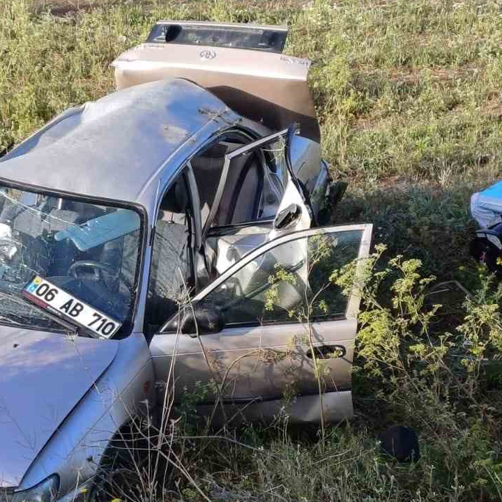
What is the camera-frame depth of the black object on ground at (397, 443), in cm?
473.8
